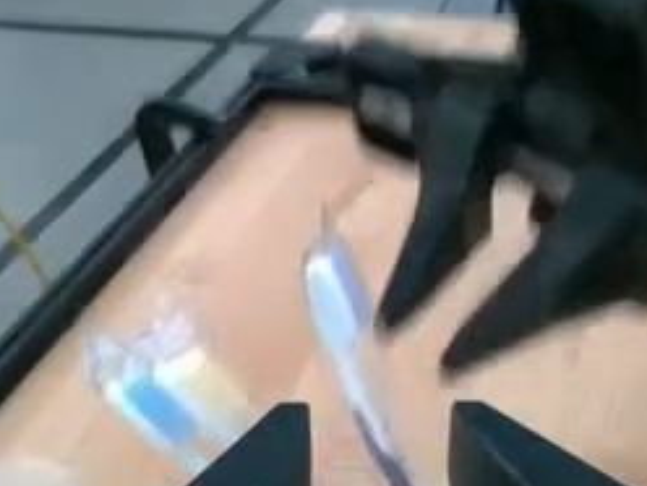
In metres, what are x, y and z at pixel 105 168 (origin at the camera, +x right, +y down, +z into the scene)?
(-0.621, -0.209, 2.398)

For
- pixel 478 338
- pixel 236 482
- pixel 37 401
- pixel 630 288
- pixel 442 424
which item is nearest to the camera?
pixel 236 482

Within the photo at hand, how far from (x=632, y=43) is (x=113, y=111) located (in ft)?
8.436

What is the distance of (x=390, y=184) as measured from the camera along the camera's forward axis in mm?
605

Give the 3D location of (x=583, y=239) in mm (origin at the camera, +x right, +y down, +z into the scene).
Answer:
(77, -1, 253)

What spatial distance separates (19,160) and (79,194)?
340 mm

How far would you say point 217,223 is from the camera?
59.4 cm

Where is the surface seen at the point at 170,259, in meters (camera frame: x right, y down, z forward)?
(-0.103, 0.012, 0.568)

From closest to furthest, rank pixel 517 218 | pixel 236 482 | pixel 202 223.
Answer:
pixel 236 482 < pixel 517 218 < pixel 202 223

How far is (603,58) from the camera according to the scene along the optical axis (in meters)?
0.264

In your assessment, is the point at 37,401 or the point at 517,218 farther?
the point at 517,218

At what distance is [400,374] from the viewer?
1.508ft

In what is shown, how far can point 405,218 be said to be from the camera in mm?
572

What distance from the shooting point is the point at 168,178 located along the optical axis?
0.622m

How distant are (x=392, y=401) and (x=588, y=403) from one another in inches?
3.91

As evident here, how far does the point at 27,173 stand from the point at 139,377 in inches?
92.48

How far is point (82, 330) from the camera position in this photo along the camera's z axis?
0.522 meters

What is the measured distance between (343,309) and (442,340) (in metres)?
0.237

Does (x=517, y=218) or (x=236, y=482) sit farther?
(x=517, y=218)

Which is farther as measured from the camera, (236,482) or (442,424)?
(442,424)

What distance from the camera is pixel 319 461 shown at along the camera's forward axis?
0.421m

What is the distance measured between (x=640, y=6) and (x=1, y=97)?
290.1 centimetres

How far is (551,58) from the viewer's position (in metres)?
0.279
